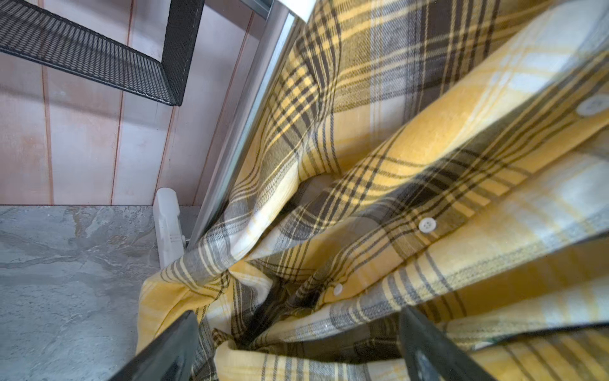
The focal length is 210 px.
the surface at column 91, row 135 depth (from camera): 31.1 cm
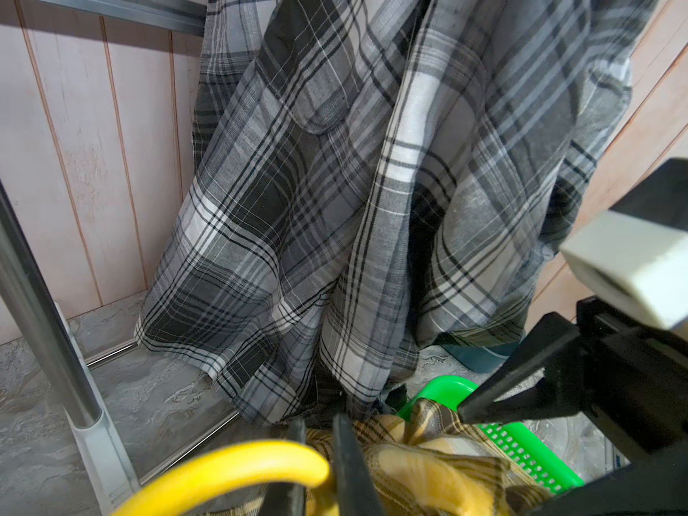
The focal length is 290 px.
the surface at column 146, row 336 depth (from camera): 30.4 cm
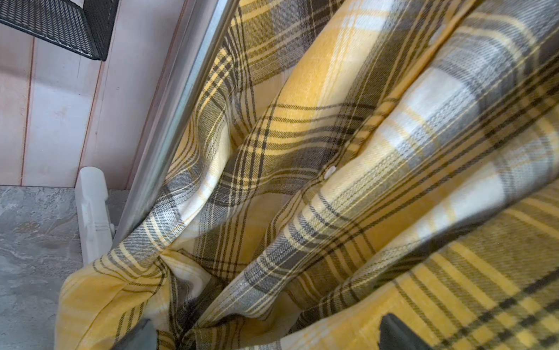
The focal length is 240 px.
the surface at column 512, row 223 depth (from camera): 11.6 cm
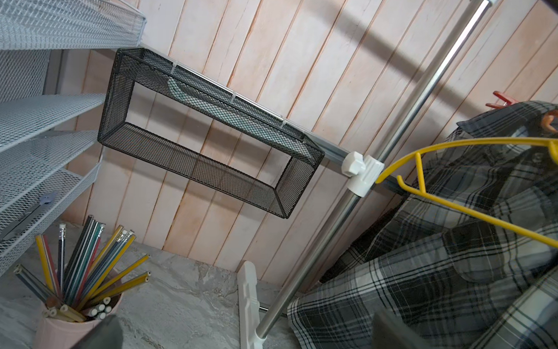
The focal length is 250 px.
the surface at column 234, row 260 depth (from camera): 65.3 cm
